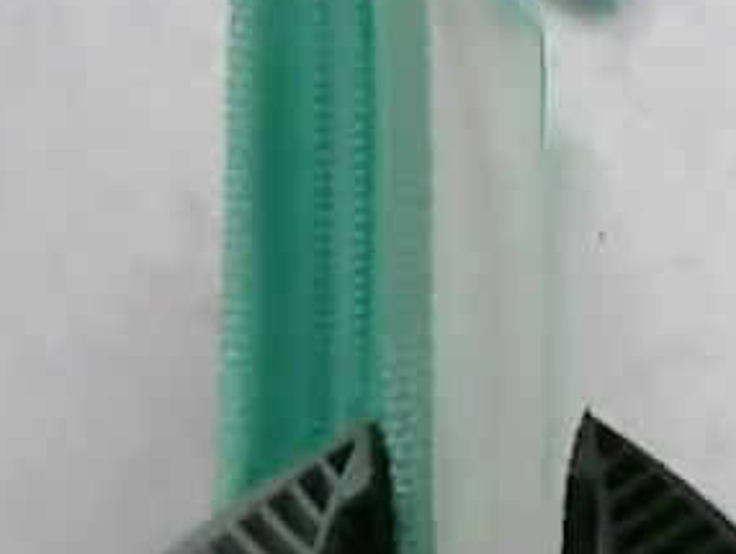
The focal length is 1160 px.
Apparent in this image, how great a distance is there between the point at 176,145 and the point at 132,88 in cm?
2.2

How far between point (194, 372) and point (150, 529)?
0.046 meters

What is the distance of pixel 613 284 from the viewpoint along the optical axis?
0.300m

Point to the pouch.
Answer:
[379, 150]

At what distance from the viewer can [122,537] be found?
33.5cm

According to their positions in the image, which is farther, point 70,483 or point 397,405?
point 70,483

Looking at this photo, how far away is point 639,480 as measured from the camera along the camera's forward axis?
12.3cm

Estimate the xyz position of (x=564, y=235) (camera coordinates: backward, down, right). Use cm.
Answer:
(-30.5, -1.1, 5.2)

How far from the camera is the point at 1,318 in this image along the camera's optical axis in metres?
0.350

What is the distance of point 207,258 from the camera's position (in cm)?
33.1

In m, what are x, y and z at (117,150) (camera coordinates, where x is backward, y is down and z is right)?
(-0.342, -0.036, -0.072)

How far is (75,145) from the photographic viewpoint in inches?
13.61

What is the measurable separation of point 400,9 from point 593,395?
0.176 m

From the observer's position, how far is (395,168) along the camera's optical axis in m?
0.143

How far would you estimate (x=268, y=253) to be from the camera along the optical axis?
0.152 metres

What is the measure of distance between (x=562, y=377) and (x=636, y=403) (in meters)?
0.020

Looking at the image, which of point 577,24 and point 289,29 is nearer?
point 289,29
